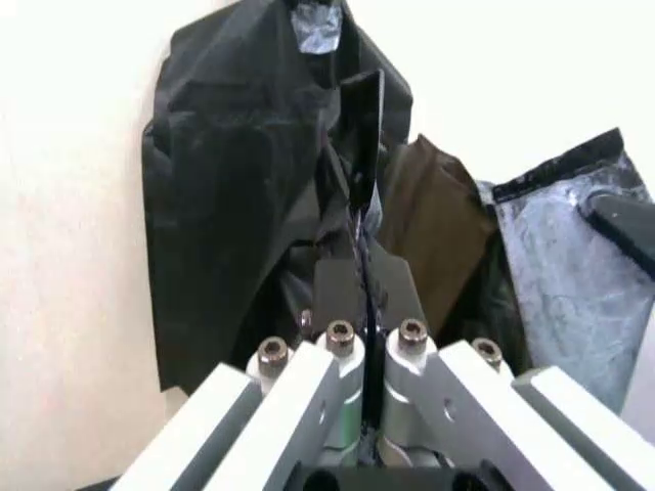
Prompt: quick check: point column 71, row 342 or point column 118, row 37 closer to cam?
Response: Point column 118, row 37

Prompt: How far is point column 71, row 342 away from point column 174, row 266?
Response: 15.9 centimeters

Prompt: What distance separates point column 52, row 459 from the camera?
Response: 42.7 centimeters

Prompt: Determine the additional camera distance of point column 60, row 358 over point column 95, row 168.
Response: 5.5 centimeters

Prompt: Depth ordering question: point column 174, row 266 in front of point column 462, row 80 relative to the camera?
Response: Yes

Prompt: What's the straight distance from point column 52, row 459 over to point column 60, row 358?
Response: 12.5 centimeters

